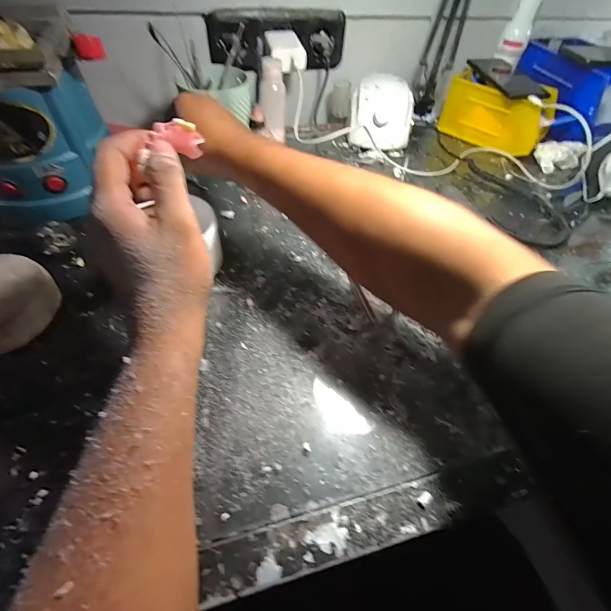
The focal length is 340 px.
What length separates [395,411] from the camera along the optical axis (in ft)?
0.96

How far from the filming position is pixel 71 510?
0.569ft

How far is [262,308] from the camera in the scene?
0.35m

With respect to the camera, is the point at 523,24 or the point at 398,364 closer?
the point at 398,364

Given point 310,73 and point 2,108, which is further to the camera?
point 310,73

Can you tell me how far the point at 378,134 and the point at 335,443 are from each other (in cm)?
49.8

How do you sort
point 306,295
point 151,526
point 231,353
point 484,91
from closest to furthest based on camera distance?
point 151,526
point 231,353
point 306,295
point 484,91

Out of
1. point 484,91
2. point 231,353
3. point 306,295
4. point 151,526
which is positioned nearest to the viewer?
point 151,526

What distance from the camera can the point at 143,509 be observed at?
178mm

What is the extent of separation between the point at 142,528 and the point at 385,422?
19.0cm

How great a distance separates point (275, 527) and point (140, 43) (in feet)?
2.14

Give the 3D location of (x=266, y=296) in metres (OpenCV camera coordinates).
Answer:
(-0.043, -0.010, 0.365)

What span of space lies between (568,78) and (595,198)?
0.801ft

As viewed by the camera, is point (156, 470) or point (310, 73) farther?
point (310, 73)

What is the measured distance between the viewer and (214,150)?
1.006 feet

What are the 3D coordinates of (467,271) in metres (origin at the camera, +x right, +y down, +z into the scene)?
(0.101, -0.021, 0.210)

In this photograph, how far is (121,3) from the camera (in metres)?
0.47

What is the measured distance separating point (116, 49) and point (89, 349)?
45.7 cm

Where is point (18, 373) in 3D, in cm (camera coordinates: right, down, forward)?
(-24.7, 5.9, 28.9)

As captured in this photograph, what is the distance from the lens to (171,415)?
0.650 feet

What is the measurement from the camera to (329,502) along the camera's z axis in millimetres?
250

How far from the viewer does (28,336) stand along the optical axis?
305 mm

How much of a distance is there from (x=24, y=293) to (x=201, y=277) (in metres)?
0.20
